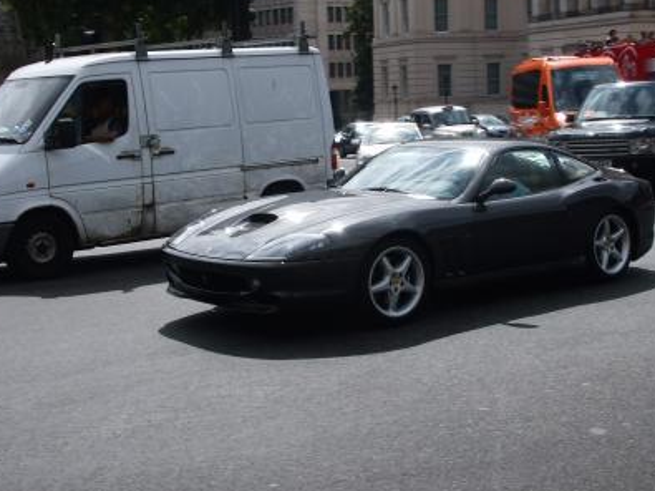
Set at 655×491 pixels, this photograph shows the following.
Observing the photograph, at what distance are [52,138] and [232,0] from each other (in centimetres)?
708

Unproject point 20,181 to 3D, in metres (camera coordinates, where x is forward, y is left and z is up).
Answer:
(12.56, 3.11, 0.65)

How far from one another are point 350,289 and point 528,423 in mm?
2665

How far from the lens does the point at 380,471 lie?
558 cm

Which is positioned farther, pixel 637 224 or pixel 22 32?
pixel 22 32

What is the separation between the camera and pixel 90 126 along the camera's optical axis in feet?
43.1

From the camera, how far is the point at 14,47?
43.2 m

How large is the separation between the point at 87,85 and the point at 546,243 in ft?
18.0

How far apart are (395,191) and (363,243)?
1223mm

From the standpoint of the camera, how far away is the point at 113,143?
13.2 metres

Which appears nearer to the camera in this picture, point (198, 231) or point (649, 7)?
point (198, 231)

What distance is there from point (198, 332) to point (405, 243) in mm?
1681

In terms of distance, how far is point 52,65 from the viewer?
44.4 ft

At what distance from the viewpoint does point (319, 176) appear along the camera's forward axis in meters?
14.8

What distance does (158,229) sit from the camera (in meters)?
13.6

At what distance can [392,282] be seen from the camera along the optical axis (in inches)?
358

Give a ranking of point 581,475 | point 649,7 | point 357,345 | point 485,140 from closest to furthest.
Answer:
point 581,475 < point 357,345 < point 485,140 < point 649,7

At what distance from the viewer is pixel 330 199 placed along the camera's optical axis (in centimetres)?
974

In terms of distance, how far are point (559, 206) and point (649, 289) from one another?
1096 millimetres

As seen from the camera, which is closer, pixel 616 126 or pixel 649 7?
pixel 616 126

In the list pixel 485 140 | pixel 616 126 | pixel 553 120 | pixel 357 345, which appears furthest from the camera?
pixel 553 120

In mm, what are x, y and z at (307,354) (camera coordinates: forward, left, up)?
(8330, 134, -731)

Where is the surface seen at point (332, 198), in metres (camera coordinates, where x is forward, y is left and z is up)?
(9.82, -0.04, 0.38)
